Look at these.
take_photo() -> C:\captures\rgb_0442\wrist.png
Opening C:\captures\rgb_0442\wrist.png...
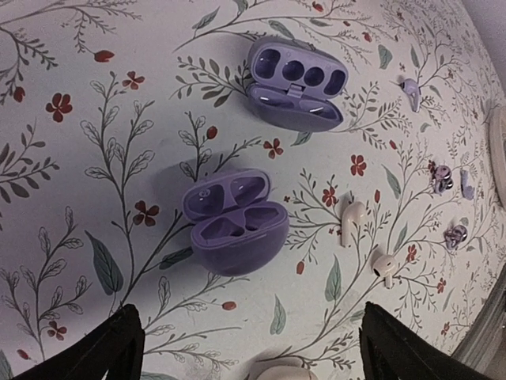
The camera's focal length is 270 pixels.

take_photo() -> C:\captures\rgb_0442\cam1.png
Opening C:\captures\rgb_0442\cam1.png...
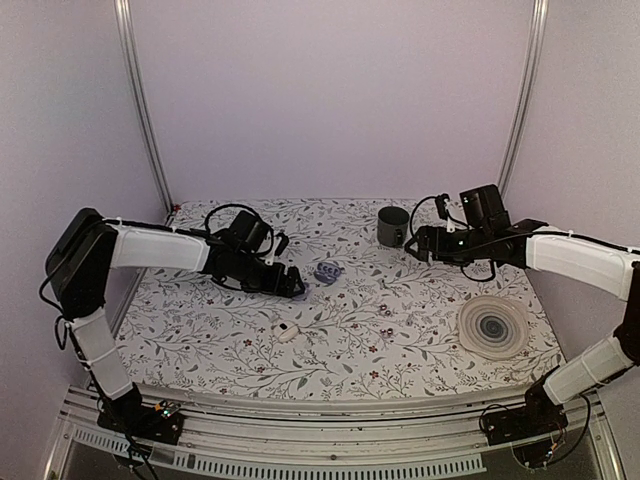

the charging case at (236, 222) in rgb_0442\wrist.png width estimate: 4.8cm
